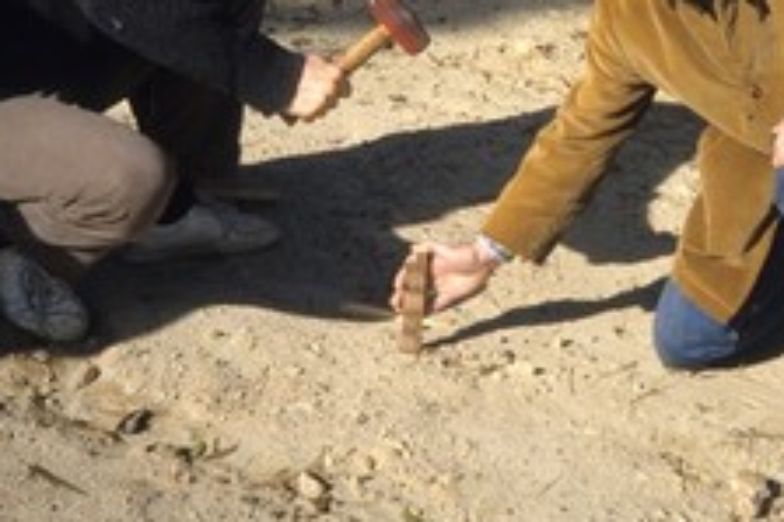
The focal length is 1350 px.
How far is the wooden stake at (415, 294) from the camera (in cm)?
309.8
